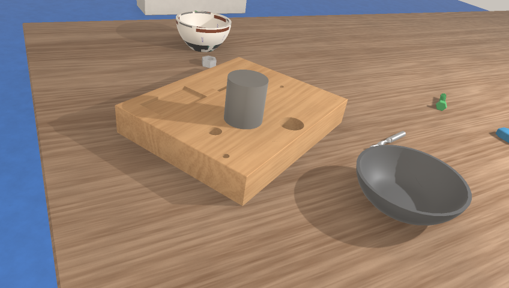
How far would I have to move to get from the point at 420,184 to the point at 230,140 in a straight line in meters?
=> 0.188 m
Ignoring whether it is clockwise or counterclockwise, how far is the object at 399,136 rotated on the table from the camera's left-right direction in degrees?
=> 40 degrees
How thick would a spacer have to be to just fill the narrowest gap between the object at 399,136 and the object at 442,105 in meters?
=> 0.110 m
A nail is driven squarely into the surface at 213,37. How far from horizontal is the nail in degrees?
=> 17 degrees
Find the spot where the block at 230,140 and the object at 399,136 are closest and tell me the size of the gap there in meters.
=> 0.049 m
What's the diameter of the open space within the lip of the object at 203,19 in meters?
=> 0.078 m
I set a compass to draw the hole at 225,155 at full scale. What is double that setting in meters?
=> 0.006 m
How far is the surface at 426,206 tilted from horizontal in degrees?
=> 0 degrees
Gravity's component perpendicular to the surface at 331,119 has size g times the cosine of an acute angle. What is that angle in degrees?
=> 90 degrees
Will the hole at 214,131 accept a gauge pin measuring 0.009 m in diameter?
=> yes
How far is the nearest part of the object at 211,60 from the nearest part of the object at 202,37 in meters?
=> 0.025 m
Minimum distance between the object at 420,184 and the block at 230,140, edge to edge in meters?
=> 0.057 m
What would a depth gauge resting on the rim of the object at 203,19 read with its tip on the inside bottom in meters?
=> 0.043 m
